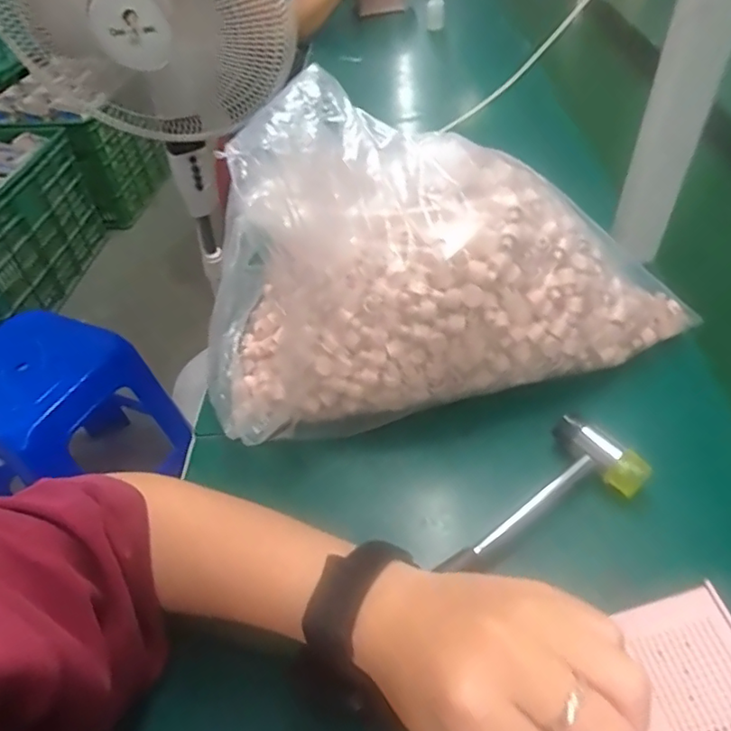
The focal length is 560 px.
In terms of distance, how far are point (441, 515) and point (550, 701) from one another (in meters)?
0.303

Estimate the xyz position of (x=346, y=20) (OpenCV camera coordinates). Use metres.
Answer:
(-0.045, -0.800, 1.297)

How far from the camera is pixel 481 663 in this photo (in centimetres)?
19.0

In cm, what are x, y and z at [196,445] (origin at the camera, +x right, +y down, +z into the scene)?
(-14.4, 6.8, 47.5)

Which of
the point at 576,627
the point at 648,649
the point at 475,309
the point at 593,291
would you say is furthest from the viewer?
the point at 593,291

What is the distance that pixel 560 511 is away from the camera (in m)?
0.491

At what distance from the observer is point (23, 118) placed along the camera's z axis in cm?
187.3

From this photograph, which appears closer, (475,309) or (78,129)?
(475,309)

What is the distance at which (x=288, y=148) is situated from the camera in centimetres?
34.1

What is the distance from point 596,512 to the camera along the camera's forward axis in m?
0.484

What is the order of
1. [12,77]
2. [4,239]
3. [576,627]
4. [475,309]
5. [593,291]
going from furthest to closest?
[12,77], [4,239], [593,291], [475,309], [576,627]

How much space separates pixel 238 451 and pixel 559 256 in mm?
303

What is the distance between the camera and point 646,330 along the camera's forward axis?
48.6 centimetres

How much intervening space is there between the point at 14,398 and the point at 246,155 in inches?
34.92

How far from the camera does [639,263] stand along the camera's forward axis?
0.574 metres

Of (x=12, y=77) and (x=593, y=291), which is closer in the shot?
(x=593, y=291)

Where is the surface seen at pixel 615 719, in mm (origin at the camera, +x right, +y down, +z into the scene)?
(79, 112, 176)

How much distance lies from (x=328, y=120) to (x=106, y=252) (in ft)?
6.561

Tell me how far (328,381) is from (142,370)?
739mm

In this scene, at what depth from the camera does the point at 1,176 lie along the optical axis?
1.587 m

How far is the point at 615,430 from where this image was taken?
1.559 feet

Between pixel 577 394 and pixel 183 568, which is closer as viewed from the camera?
pixel 183 568
